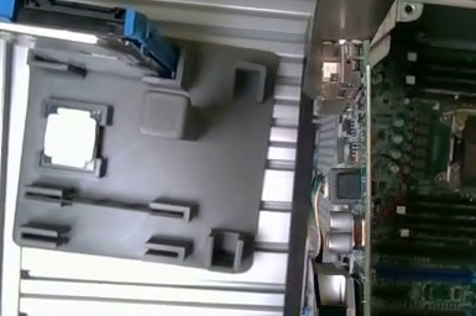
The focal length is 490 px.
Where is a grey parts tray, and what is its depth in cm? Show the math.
Location: (144, 169)
Endpoints: (25, 134), (265, 164)
Apparent span = √((265 − 25)² + (164 − 134)²) = 242 px
Real span ≈ 21.6 cm
Distance = focal length × real span ÷ apparent span = 490 × 21.6 ÷ 242 = 43.7 cm
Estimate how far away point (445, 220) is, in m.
0.447
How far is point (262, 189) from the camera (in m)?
0.456
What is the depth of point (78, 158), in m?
0.425
